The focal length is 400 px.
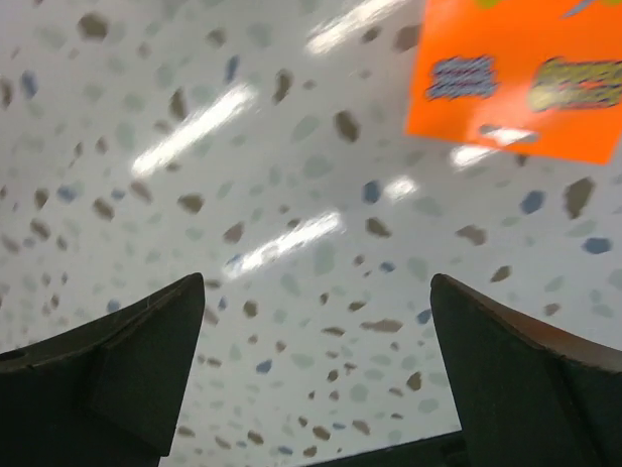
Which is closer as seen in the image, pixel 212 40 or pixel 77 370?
pixel 77 370

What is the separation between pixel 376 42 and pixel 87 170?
0.229m

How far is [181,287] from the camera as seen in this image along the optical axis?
12.8 cm

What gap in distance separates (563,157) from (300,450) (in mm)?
342

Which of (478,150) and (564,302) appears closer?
(478,150)

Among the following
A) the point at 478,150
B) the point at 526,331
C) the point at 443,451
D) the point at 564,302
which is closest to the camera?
the point at 526,331

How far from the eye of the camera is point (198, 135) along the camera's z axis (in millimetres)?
271

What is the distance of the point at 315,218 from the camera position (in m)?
0.278

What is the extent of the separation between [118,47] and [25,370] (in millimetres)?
254

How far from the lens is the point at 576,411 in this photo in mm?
64

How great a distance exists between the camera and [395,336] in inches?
12.00

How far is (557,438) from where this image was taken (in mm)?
69

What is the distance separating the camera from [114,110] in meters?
0.276

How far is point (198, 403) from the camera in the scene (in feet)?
1.266

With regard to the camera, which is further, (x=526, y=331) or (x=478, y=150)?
(x=478, y=150)

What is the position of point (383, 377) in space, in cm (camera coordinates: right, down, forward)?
(6.0, 11.9, 32.4)

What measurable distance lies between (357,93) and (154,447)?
206 millimetres

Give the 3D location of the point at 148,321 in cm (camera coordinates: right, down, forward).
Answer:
(-4.2, 2.2, 10.2)

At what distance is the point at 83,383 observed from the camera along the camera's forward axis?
74 mm

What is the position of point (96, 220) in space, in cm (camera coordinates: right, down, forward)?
(-17.2, -1.0, 31.9)

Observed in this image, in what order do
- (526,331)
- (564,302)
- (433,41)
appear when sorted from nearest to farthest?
(526,331) → (433,41) → (564,302)

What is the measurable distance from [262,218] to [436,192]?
121 mm

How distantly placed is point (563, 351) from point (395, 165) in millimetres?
187
